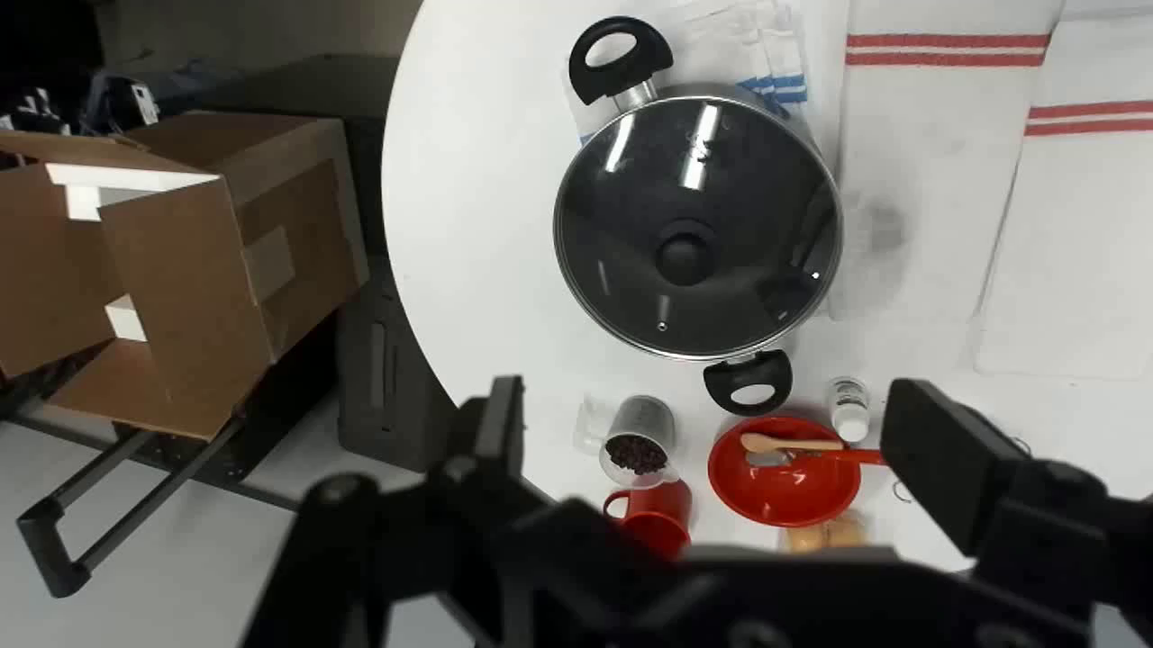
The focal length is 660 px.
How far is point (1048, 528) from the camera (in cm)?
9.5
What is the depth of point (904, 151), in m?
0.597
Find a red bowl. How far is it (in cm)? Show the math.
Pixel: (784, 490)
Endpoints: (709, 472), (859, 472)
Apparent span = 859 − 709 = 150 px
Physical span ≈ 16.8 cm
Depth = focal length × physical span / apparent span = 660 × 16.8 / 150 = 73.9 cm
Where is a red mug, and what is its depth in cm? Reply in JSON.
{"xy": [658, 504], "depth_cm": 83.4}
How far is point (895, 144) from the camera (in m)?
0.595
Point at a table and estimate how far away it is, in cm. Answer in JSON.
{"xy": [477, 226], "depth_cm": 75.2}
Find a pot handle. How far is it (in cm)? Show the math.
Pixel: (648, 58)
Endpoints: (569, 77), (660, 32)
Apparent span = √((660 − 569)² + (77 − 32)²) = 102 px
Physical span ≈ 7.9 cm
Depth = focal length × physical span / apparent span = 660 × 7.9 / 102 = 51.1 cm
